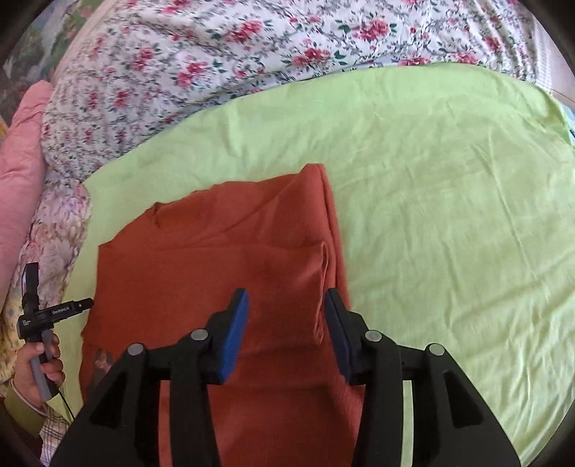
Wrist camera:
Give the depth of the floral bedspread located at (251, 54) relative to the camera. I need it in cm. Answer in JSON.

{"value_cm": 23.0}

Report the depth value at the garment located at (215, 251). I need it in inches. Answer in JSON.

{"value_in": 9.9}

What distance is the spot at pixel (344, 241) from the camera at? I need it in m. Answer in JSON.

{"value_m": 0.198}

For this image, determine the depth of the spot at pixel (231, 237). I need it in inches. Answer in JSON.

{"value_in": 9.9}

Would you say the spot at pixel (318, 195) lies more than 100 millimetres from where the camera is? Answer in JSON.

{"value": true}

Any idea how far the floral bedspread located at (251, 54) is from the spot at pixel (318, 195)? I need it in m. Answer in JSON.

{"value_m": 0.233}

